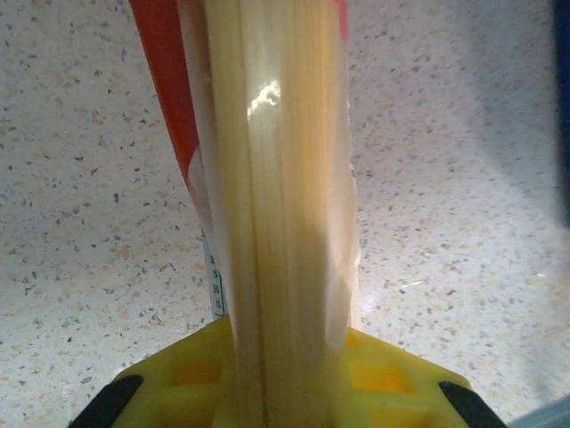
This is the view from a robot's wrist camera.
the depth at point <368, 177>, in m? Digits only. 0.186
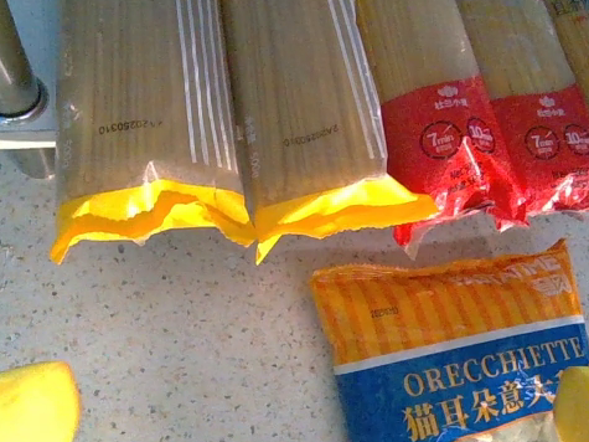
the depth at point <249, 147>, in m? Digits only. 0.229
